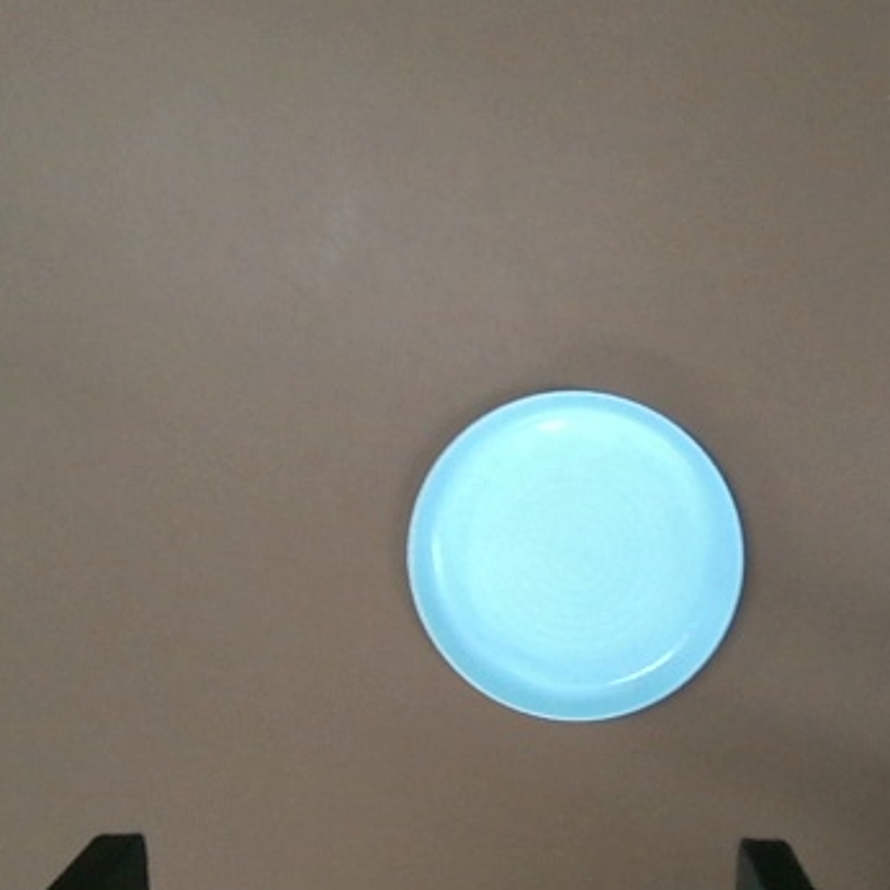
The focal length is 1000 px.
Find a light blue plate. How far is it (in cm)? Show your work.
Position in the image: (574, 559)
Edges: (410, 555), (742, 555)
Size in the image = 742 - 410 = 332 px
Actual size ~ 18.6 cm
Distance = focal length * actual size / size in the image = 1000 * 18.6 / 332 = 56.0 cm
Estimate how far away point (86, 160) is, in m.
0.586
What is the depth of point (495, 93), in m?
0.554
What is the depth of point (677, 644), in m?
0.561
